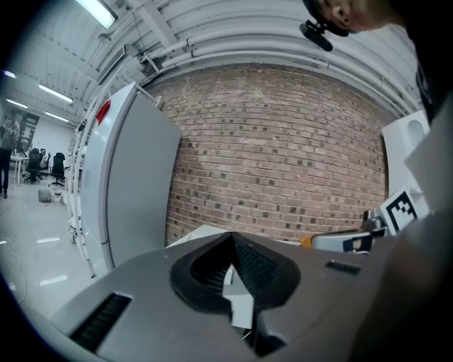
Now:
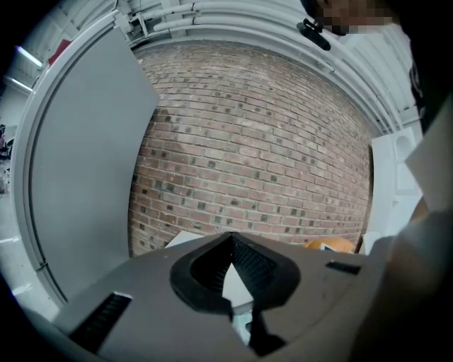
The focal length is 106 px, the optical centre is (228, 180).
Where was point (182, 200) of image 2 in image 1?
[204, 202]
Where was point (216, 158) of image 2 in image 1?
[225, 171]
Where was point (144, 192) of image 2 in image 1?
[177, 198]
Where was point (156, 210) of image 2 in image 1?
[186, 210]
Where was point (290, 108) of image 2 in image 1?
[284, 119]
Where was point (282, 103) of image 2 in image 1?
[277, 116]
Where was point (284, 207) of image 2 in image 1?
[283, 206]
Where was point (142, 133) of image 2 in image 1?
[174, 158]
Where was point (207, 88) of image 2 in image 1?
[214, 116]
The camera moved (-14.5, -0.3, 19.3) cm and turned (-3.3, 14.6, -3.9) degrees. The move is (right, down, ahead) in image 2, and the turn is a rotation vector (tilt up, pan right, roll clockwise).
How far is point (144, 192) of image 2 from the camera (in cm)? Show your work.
Same point in image 1: (177, 198)
Lens distortion: too large to triangulate
Depth by eye ~ 53.6 cm
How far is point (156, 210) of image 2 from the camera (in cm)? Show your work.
Same point in image 1: (186, 210)
Lens distortion: too large to triangulate
Depth by eye ~ 53.8 cm
